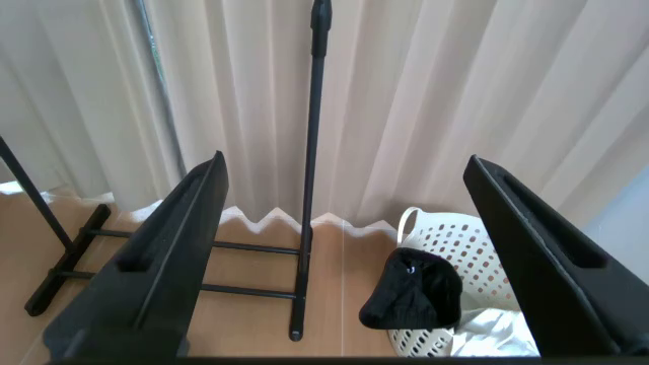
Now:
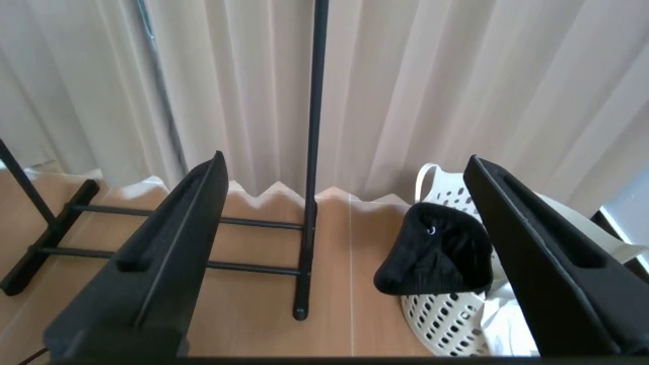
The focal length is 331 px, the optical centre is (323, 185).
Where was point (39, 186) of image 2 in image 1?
[55, 209]
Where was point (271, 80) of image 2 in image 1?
[271, 122]
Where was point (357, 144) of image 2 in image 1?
[350, 177]
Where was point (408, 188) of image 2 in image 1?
[397, 216]
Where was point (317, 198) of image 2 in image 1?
[313, 222]
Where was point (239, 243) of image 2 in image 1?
[241, 267]
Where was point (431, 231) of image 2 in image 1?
[411, 270]
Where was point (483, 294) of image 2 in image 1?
[452, 329]
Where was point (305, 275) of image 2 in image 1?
[300, 298]
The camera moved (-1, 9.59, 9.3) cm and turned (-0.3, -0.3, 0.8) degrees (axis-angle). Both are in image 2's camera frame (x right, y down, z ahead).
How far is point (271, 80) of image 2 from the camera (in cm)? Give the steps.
In image 1: (271, 122)
Lens distortion: small
Without the rotation = (271, 122) rotated by (0.3, 0.3, -0.8) degrees = (272, 121)
Disparity in y = 121 - 80 = 41 px
Pixels from centre = 121 - 185 = -64 px
Depth = (focal length * move down - pixels from centre * move ahead) / disparity = (331 * 9.59 - (-64) * 9.3) / 41 = (3174.29 - (-595.2)) / 41 = 3769.49 / 41 = 91.9 cm
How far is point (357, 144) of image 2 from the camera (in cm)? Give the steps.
In image 1: (350, 177)
Lens distortion: small
Without the rotation = (350, 177) rotated by (0.3, 0.3, -0.8) degrees = (352, 175)
Disparity in y = 175 - 144 = 31 px
Pixels from centre = 175 - 185 = -10 px
Depth = (focal length * move down - pixels from centre * move ahead) / disparity = (331 * 9.59 - (-10) * 9.3) / 31 = (3174.29 - (-93)) / 31 = 3267.29 / 31 = 105.4 cm
